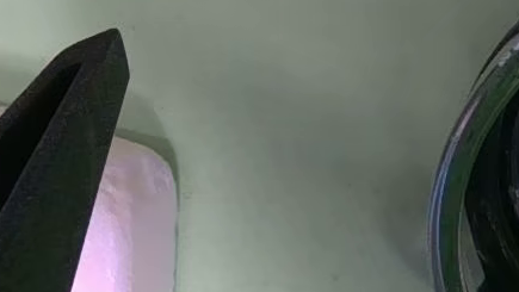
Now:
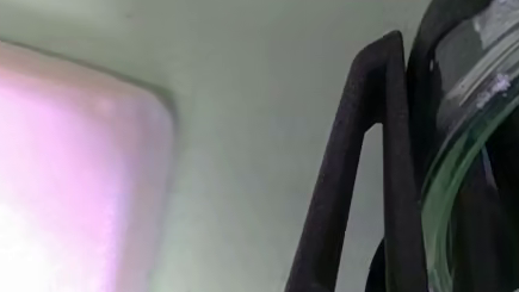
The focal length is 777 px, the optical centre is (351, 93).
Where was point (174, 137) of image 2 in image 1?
[180, 187]
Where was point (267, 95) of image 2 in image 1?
[268, 137]
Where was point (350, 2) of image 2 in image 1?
[342, 33]
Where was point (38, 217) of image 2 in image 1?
hidden
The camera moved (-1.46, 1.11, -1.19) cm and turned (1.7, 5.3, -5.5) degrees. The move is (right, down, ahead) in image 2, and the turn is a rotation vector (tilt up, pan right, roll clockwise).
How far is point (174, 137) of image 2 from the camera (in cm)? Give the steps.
In image 1: (180, 187)
Lens distortion: small
Without the rotation = (180, 187) rotated by (-1.7, -5.3, 5.5) degrees = (92, 192)
Disparity in x = 92 - 174 = -82 px
Pixels from centre = 92 - 351 = -259 px
Depth = (focal length * move right - pixels from centre * move ahead) / disparity = (777 * (-1.46) - (-259) * (-1.19)) / (-82) = (-1134.42 - 308.21) / (-82) = -1442.63 / (-82) = 17.6 cm
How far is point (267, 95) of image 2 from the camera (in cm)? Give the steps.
In image 1: (268, 137)
Lens distortion: small
Without the rotation = (268, 137) rotated by (-1.7, -5.3, 5.5) degrees = (189, 149)
Disparity in x = 189 - 267 = -78 px
Pixels from centre = 189 - 351 = -162 px
Depth = (focal length * move right - pixels from centre * move ahead) / disparity = (777 * (-1.46) - (-162) * (-1.19)) / (-78) = (-1134.42 - 192.78) / (-78) = -1327.2 / (-78) = 17.0 cm
